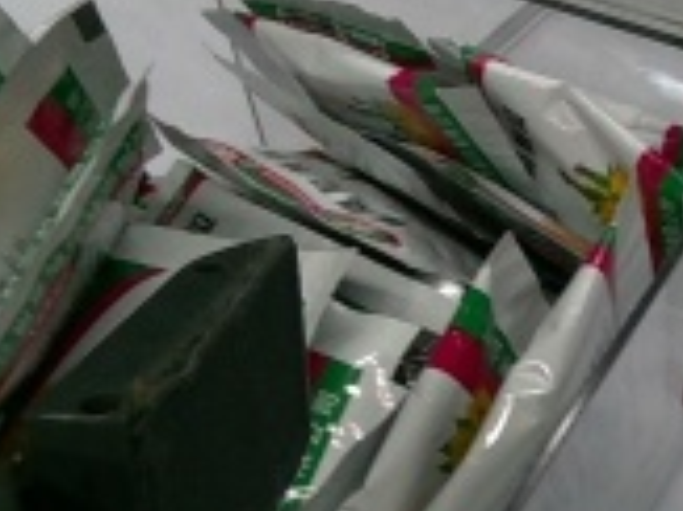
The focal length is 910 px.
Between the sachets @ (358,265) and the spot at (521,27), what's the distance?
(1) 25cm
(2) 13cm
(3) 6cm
(3) 6cm
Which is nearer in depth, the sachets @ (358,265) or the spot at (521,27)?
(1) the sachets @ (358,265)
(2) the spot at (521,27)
(1) the sachets @ (358,265)
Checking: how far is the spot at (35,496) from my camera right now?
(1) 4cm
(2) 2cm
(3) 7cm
(3) 7cm
